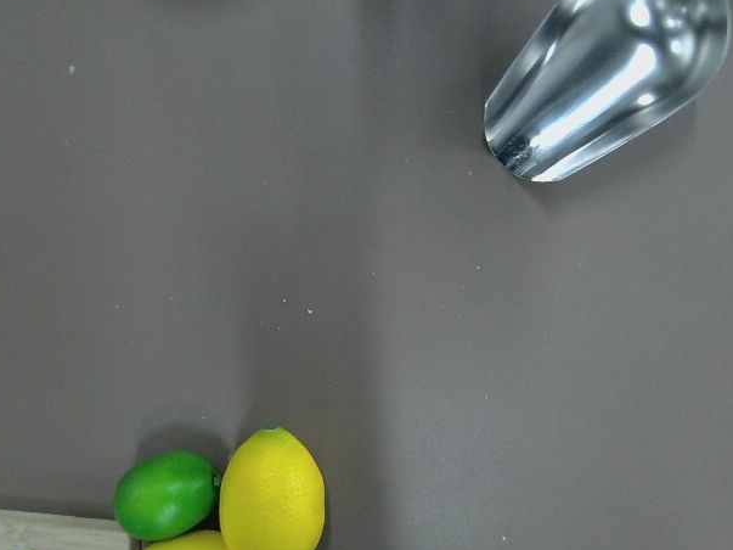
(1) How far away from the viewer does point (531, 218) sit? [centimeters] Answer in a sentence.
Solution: Measured from the camera, point (531, 218) is 37.6 cm away.
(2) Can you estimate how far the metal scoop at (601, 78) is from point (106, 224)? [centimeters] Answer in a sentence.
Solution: Between point (106, 224) and the metal scoop at (601, 78), the distance is 34.8 cm.
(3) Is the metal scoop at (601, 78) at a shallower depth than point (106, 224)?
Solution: Yes
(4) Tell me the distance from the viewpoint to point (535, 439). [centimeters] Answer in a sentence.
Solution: Point (535, 439) lies at roughly 37.8 cm from the camera.
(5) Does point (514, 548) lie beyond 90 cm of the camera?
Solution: No
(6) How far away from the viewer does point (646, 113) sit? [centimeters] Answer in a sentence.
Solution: Measured from the camera, point (646, 113) is 34.1 cm away.
